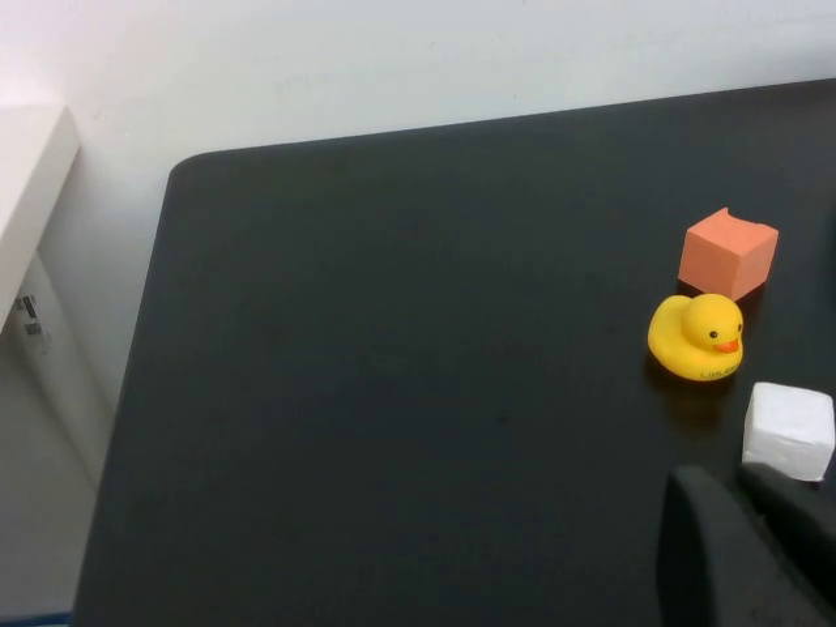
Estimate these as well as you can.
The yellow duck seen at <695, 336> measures 51 millimetres across.
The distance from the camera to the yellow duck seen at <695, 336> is 437 millimetres.
